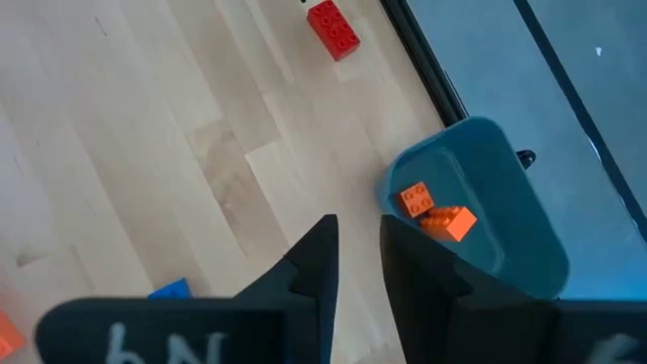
> What is the Euclidean distance from the gripper fingertips to the grey-blue bin @ (511, 218)? Give it in cm.
Estimated at 35 cm.
